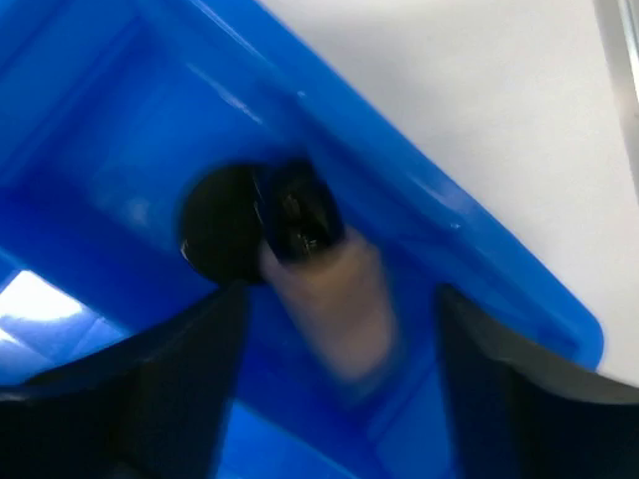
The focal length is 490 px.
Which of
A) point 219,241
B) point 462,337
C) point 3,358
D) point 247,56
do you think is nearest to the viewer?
point 462,337

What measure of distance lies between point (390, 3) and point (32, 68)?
147mm

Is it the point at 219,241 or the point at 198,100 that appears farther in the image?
the point at 198,100

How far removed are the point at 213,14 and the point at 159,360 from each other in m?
0.085

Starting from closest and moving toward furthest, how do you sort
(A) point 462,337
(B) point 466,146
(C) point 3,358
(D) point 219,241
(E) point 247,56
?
1. (A) point 462,337
2. (E) point 247,56
3. (D) point 219,241
4. (C) point 3,358
5. (B) point 466,146

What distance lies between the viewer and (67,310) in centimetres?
19.9

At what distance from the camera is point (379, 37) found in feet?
0.703

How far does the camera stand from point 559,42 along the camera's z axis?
23.2 cm

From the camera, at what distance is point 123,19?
16.5 centimetres

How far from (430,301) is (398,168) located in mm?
108

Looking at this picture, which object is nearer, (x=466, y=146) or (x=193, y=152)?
(x=193, y=152)

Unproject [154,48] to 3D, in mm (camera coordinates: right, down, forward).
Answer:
(-64, -75, 193)

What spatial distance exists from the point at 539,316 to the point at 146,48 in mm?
176

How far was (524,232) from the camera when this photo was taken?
0.783 feet

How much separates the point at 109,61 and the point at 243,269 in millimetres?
89

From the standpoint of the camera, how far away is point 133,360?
0.088m

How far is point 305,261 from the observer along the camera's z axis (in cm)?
16.4

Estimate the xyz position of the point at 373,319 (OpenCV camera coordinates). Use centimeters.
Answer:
(2.1, 3.1, 18.4)

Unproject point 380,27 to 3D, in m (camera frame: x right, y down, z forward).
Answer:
(0.027, -0.095, 0.214)

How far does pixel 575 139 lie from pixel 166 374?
0.231 metres

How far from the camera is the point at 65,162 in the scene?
0.192 metres

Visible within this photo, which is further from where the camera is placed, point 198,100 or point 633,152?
point 633,152

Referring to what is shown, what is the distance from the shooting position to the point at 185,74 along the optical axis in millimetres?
197
